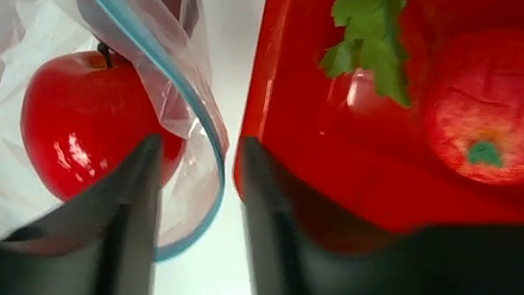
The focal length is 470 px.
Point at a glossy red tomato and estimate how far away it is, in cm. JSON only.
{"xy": [88, 112], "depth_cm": 17.9}
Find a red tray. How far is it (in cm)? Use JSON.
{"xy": [362, 156], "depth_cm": 27.6}
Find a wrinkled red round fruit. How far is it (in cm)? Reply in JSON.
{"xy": [500, 106], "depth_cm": 17.7}
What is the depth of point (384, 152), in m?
0.272
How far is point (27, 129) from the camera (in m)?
0.189
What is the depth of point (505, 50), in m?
0.186
